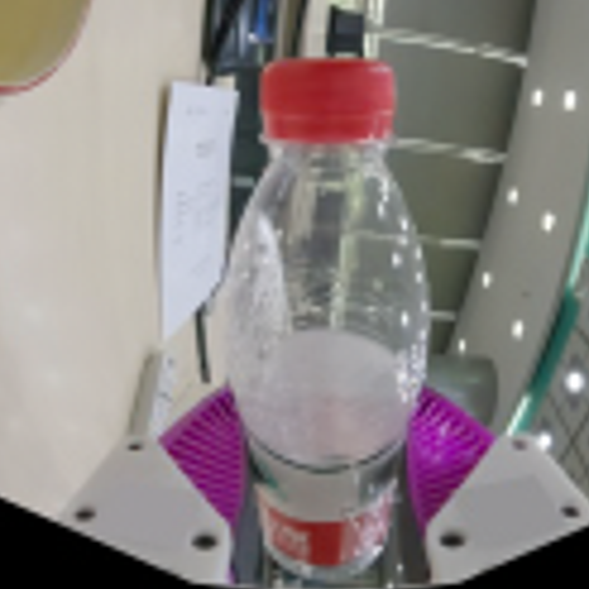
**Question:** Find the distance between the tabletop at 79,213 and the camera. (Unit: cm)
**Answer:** 27.7

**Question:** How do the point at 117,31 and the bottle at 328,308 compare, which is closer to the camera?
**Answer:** bottle at 328,308

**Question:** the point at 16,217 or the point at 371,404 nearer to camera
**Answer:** point at 371,404

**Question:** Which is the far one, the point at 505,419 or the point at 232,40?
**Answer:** point at 505,419

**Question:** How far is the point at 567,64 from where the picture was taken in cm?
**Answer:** 292.0

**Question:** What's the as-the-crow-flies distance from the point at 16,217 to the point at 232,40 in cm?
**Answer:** 38.3

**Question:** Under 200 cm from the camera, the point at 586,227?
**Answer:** Nope

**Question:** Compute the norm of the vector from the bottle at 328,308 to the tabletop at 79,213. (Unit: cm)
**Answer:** 26.0

